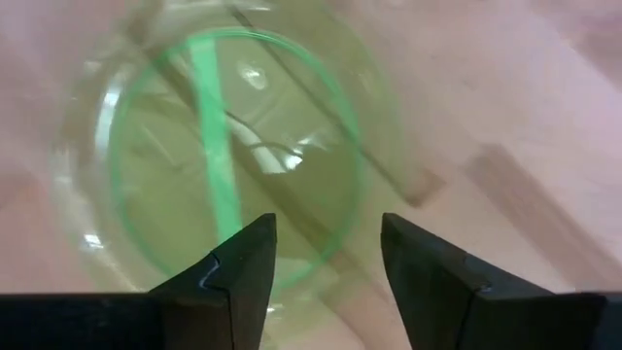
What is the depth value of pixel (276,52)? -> 5.4 in.
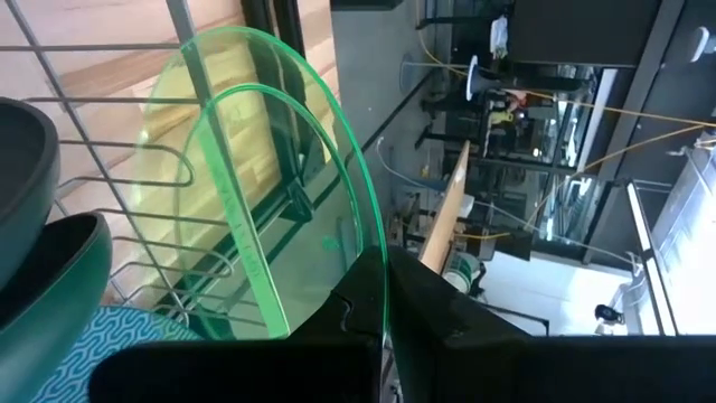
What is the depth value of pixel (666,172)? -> 144.9 in.
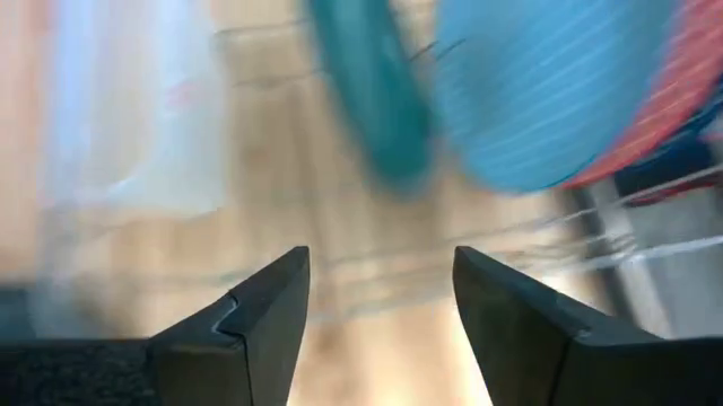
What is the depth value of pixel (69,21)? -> 15.0 in.
